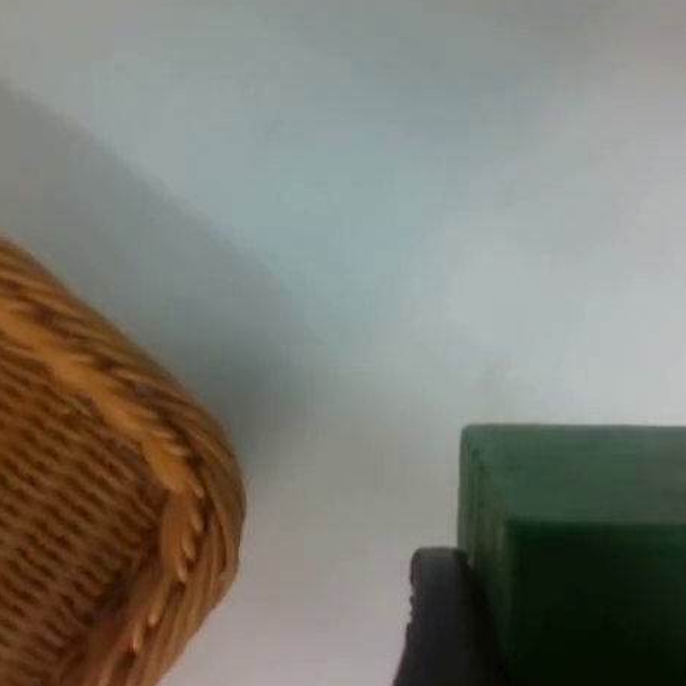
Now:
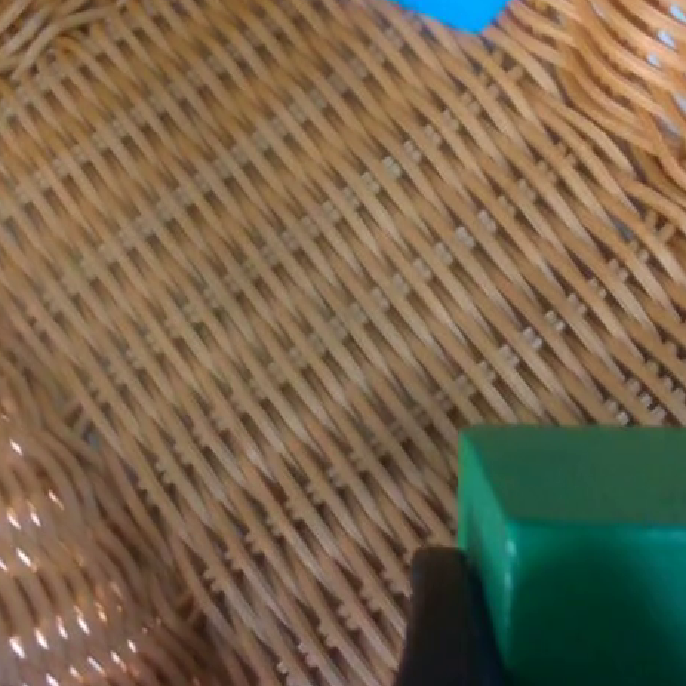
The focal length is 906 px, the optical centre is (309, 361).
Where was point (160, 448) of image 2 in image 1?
out of view
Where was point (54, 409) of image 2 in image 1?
out of view
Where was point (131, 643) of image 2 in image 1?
out of view
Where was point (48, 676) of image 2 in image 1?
out of view
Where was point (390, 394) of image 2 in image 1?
out of view
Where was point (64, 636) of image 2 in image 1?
out of view
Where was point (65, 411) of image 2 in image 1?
out of view
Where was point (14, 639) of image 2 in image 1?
out of view
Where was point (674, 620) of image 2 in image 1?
moved
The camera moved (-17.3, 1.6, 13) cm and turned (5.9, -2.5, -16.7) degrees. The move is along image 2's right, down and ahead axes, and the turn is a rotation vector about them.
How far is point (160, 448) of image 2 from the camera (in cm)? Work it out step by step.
Match in image 1: out of view, so can't triangulate
Depth by eye ≈ 19.2 cm
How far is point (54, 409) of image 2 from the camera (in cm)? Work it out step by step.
Match in image 1: out of view, so can't triangulate
Depth by eye ≈ 19.9 cm
